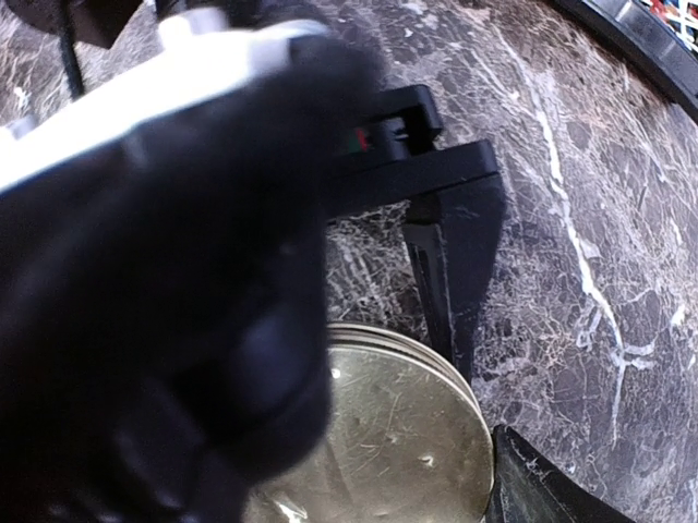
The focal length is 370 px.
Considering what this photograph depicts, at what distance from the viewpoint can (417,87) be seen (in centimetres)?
8.5

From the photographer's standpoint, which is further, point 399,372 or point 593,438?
point 593,438

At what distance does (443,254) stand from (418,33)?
13.9 centimetres

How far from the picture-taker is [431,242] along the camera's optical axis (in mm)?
94

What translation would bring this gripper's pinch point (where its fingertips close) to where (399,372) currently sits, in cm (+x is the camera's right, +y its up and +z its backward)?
(1.4, 2.6, 0.8)

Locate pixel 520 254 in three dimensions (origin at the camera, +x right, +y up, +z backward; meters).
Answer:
(0.081, 0.003, -0.153)

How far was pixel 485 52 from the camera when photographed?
0.162m

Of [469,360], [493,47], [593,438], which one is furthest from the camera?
[493,47]

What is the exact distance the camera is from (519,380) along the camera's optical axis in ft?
0.485

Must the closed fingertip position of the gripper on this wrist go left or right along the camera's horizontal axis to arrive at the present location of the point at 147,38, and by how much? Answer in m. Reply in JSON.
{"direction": "left", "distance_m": 0.114}

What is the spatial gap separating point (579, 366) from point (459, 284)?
106mm

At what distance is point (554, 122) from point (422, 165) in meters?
0.123

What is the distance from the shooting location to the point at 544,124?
0.516 ft

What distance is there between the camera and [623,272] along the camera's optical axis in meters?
0.148

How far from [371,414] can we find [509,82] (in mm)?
168

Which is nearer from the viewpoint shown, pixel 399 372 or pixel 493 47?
pixel 399 372

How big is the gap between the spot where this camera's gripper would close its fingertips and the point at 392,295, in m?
0.075

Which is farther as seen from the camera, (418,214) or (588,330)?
(588,330)

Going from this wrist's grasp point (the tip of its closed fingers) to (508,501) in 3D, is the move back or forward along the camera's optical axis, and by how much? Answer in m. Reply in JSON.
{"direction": "back", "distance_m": 0.017}

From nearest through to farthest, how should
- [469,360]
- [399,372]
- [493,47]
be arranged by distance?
[399,372] < [469,360] < [493,47]

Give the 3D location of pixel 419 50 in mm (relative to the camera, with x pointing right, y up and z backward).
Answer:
(40, 106, -164)

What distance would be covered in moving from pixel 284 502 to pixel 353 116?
0.101 meters

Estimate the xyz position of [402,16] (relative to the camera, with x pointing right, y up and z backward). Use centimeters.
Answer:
(3.4, 13.0, -16.7)

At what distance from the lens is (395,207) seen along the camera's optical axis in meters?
0.158

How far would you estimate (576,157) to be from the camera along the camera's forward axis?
0.508ft

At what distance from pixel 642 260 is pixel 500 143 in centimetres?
9.8

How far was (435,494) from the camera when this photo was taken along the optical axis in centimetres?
8.1
